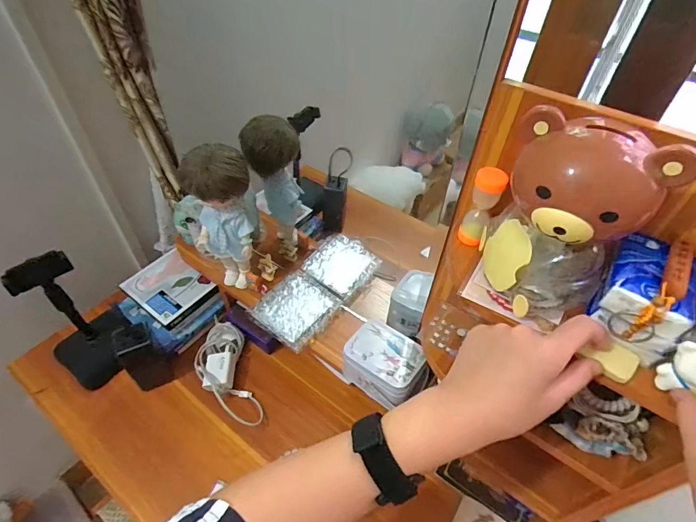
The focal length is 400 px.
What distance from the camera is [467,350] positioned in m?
0.309

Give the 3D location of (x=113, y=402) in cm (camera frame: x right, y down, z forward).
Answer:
(-39.7, 24.0, 67.3)

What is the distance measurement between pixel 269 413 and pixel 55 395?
36.4cm

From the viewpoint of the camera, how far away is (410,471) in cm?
27.2

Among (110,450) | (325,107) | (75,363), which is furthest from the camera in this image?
(325,107)

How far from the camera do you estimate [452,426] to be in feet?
0.898

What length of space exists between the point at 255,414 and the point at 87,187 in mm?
545

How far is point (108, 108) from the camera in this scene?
0.775 metres

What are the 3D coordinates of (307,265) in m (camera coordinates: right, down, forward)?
(-0.072, 0.009, 0.700)

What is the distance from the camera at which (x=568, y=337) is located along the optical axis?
0.891 ft

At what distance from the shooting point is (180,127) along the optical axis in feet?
2.298

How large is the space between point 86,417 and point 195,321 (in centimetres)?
22.4

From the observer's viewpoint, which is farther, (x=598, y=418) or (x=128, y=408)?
(x=128, y=408)

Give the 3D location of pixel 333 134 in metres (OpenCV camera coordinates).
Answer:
(-0.038, -0.343, 1.076)

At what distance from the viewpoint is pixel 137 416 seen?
26.26 inches

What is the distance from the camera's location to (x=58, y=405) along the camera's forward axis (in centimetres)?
65.7

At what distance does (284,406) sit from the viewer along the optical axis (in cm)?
68.5

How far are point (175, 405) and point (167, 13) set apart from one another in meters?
0.628

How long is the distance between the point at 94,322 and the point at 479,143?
740mm

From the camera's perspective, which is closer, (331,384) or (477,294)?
(477,294)

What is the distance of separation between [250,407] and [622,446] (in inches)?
20.48

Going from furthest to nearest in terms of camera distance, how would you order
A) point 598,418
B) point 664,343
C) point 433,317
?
point 433,317 > point 598,418 > point 664,343
